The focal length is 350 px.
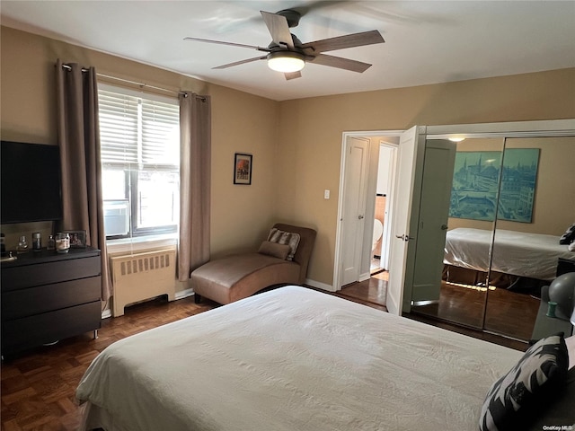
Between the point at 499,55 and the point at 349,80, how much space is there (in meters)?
1.40

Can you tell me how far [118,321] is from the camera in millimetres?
3398

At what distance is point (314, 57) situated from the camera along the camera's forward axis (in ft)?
7.30

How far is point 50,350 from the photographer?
9.18ft

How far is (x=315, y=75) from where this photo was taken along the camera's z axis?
3.58 meters

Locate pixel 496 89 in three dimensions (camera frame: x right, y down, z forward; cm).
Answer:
(199, -120, 330)

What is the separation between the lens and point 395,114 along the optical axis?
3930 mm

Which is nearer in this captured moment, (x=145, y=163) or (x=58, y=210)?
(x=58, y=210)

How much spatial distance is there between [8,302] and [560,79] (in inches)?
187

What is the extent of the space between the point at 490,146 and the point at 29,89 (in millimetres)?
4075

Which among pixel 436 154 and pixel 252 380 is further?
pixel 436 154

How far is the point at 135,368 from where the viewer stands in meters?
1.56

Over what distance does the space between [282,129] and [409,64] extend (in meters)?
2.21

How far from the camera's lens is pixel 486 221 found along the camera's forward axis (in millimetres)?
3381

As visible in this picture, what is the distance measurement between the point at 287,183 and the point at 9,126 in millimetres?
3150

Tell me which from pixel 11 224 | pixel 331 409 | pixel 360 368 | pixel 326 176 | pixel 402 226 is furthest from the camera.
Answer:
pixel 326 176

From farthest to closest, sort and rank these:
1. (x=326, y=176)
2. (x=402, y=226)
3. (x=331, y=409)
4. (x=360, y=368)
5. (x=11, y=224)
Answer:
(x=326, y=176) → (x=402, y=226) → (x=11, y=224) → (x=360, y=368) → (x=331, y=409)

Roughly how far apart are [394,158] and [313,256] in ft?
7.33

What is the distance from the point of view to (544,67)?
9.86ft

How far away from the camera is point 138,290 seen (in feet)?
11.8

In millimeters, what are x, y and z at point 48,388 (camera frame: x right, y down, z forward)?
(-1611, 1163, 2326)

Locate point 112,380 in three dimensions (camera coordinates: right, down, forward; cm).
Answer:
(-81, 77, 161)
